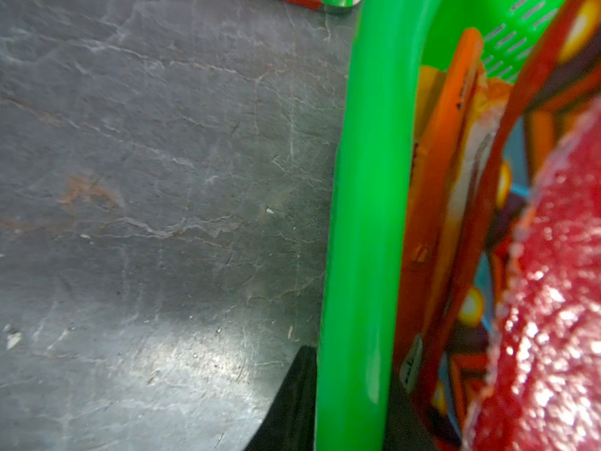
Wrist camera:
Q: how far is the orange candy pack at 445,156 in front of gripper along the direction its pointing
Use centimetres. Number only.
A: 4.3
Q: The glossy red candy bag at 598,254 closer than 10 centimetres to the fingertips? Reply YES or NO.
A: YES
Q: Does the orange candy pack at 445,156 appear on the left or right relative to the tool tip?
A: right
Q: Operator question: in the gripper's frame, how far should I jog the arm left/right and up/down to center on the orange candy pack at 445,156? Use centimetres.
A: 4.5 right, then 6.2 up
